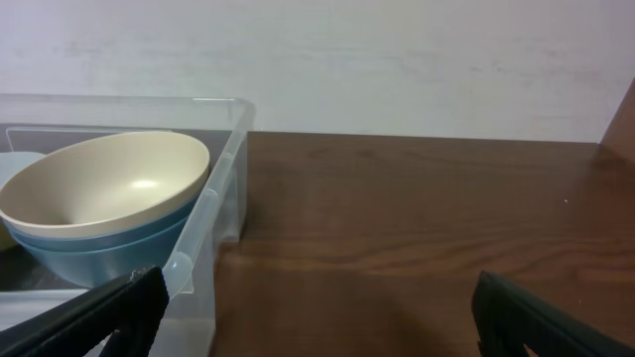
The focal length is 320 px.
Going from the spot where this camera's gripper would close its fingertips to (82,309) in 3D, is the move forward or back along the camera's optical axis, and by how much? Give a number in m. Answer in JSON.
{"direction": "back", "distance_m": 0.023}

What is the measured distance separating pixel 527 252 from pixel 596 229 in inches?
4.64

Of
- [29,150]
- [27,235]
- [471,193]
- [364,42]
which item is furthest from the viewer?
[364,42]

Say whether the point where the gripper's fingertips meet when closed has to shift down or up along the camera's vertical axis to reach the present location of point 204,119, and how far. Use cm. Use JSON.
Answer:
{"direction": "up", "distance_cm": 10.1}

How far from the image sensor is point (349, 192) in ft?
1.469

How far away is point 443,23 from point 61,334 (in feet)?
1.922

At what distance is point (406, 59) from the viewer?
0.539 meters

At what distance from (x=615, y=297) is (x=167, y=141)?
46.6cm

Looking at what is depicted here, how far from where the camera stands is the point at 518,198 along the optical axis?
444 mm

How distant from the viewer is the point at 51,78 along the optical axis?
0.563 m

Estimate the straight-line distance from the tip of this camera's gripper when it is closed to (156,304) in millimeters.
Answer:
47

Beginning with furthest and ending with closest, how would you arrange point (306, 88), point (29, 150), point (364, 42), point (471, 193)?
point (306, 88)
point (364, 42)
point (471, 193)
point (29, 150)

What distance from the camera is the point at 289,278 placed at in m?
0.314

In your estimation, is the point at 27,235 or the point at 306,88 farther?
the point at 306,88

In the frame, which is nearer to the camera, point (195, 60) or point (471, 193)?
point (471, 193)

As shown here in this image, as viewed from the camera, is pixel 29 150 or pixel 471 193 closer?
pixel 29 150

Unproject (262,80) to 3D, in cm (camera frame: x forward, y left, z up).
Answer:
(55.9, 9.1, 16.8)

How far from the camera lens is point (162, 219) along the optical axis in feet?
0.821

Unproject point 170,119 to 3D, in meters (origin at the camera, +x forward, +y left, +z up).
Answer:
(0.364, 0.164, 0.066)

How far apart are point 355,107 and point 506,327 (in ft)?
1.744

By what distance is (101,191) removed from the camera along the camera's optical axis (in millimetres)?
327

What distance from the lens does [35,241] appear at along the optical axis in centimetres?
23.0

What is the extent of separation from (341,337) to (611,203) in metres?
0.434

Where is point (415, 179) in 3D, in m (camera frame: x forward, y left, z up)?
(0.481, -0.150, -0.004)

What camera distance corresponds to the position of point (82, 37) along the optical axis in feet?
1.728

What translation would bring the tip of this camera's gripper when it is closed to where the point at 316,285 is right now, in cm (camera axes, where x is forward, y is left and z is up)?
(21.3, -0.2, -6.8)

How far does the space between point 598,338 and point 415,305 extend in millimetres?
250
